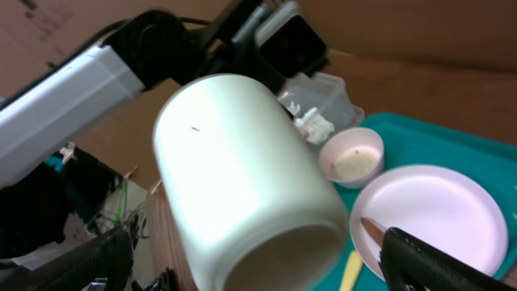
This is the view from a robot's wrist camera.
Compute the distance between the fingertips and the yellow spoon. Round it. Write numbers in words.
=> Thirty-six centimetres
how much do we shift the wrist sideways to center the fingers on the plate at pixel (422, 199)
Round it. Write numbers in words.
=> Twenty-five centimetres right
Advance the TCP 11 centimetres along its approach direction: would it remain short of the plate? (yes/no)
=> Yes
